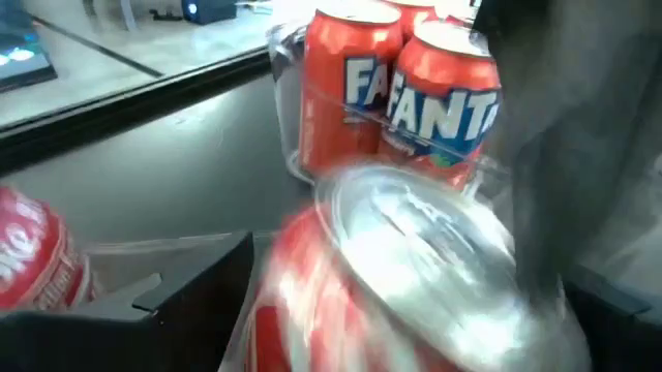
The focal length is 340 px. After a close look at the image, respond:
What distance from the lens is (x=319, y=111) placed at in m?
0.23

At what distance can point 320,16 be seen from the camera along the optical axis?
0.21 metres

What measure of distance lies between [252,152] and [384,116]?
131 millimetres

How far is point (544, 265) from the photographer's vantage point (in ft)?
0.24

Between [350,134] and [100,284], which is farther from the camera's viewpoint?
[350,134]

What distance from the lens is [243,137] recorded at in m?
0.32

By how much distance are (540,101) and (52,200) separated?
0.29 metres

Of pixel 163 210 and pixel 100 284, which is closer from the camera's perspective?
pixel 100 284

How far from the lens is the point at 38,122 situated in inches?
10.91

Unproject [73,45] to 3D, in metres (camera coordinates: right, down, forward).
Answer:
(-1.805, -0.993, 2.299)

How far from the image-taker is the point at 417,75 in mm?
187

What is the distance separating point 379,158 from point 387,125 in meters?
0.03

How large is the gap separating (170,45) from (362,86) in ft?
8.92

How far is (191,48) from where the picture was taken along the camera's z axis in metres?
2.46

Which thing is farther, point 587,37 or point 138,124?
point 138,124

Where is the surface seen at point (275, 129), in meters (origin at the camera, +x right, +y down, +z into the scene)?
(-0.059, -0.060, 0.338)

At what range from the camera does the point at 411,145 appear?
20.8cm

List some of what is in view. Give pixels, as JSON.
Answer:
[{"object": "red soda can", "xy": [402, 279]}]
